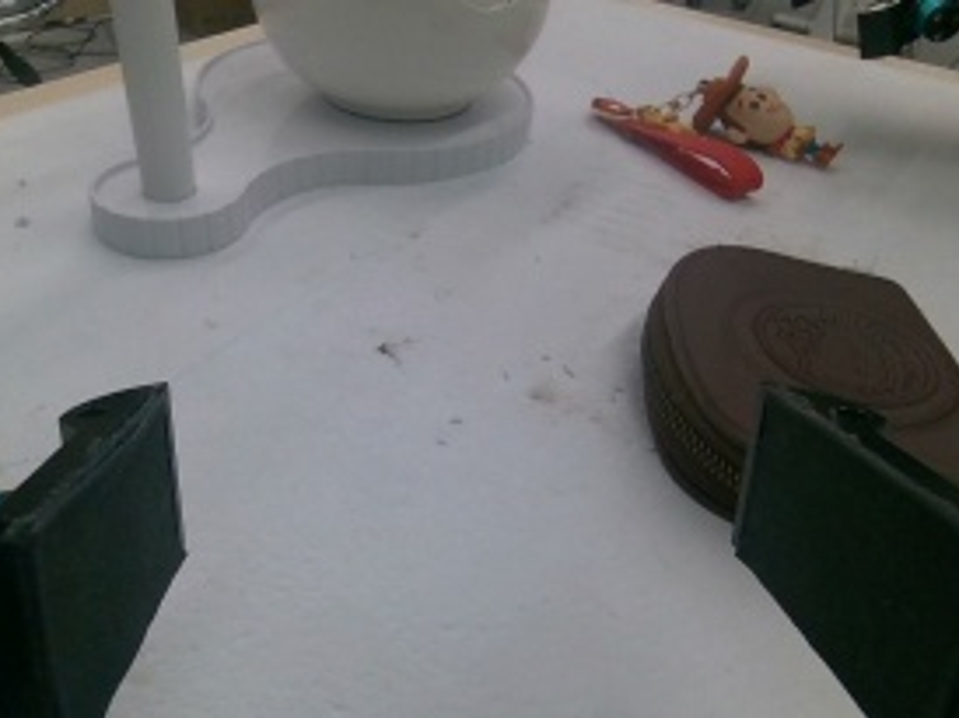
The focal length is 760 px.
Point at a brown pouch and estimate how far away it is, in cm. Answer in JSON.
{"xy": [761, 316], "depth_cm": 22.3}
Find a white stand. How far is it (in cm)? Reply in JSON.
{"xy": [285, 148], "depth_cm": 32.2}
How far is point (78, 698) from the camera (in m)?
0.074
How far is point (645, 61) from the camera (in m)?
0.502
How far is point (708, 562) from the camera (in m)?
0.189
